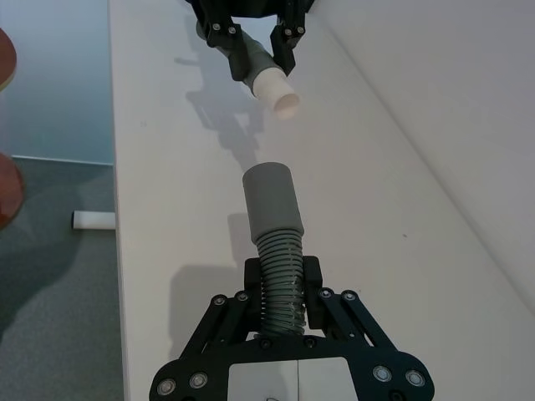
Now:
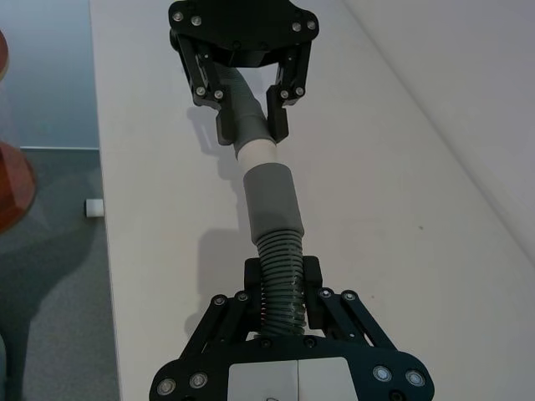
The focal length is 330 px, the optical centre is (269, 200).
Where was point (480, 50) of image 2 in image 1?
[454, 82]
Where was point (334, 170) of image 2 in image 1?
[324, 176]
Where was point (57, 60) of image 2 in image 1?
[60, 74]
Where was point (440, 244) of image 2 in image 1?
[420, 249]
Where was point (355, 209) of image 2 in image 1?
[343, 212]
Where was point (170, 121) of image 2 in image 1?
[176, 122]
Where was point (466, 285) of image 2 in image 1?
[444, 287]
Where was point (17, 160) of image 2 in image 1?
[7, 168]
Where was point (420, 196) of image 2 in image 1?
[402, 206]
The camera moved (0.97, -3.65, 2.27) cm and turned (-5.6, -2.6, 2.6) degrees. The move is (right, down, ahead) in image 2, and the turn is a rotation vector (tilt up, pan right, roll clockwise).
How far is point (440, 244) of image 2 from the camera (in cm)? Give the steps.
Match in image 1: (420, 249)
Lens distortion: small
Without the rotation = (420, 249) rotated by (5.6, 2.6, -2.6) degrees = (438, 210)
Shift in y = 210 - 244 = -34 px
Pixels from centre = 210 - 200 = 10 px
Depth = (focal length * move down - pixels from centre * move ahead) / shift = (330 * (-3.65) - 10 * 2.27) / (-34) = (-1204.5 - 22.7) / (-34) = -1227.2 / (-34) = 36.1 cm
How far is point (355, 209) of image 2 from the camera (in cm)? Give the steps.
Match in image 1: (343, 212)
Lens distortion: small
Without the rotation = (343, 212) rotated by (5.6, 2.6, -2.6) degrees = (359, 176)
Shift in y = 176 - 209 = -33 px
Pixels from centre = 176 - 200 = -24 px
Depth = (focal length * move down - pixels from centre * move ahead) / shift = (330 * (-3.65) - (-24) * 2.27) / (-33) = (-1204.5 - (-54.48)) / (-33) = -1150.02 / (-33) = 34.8 cm
